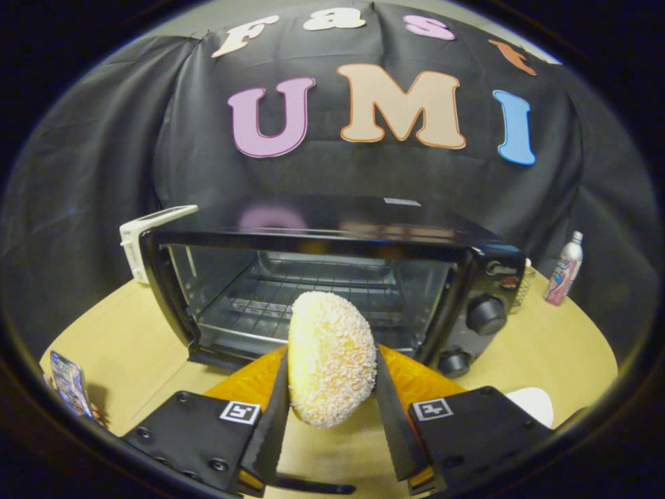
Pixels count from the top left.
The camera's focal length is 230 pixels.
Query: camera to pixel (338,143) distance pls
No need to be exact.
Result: 22 inches.
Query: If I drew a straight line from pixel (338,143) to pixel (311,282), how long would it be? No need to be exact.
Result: 17 inches.
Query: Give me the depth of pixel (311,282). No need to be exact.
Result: 15 inches.
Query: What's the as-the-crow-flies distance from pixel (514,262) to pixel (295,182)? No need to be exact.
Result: 24 inches.
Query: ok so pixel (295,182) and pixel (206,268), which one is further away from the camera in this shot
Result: Pixel (295,182).
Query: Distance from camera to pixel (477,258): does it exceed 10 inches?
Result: Nope.
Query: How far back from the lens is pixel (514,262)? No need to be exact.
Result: 5 inches.
